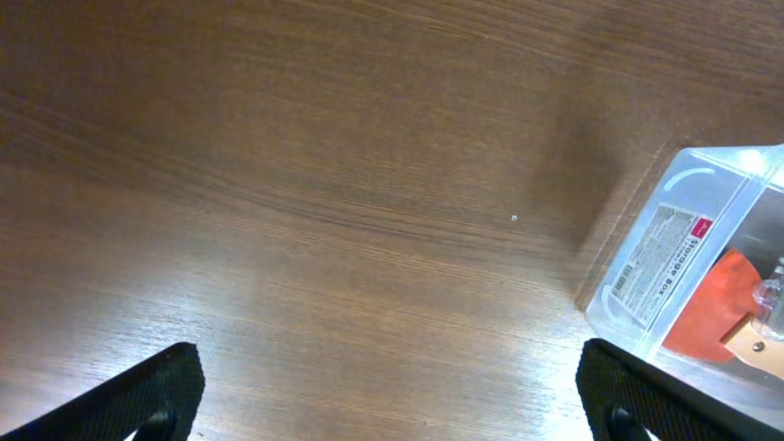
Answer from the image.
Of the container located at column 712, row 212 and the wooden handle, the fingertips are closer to the container.
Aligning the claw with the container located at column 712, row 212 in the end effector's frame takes 196 mm right and 29 mm down.
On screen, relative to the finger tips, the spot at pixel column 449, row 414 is lower.
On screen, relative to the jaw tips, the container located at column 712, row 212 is higher.
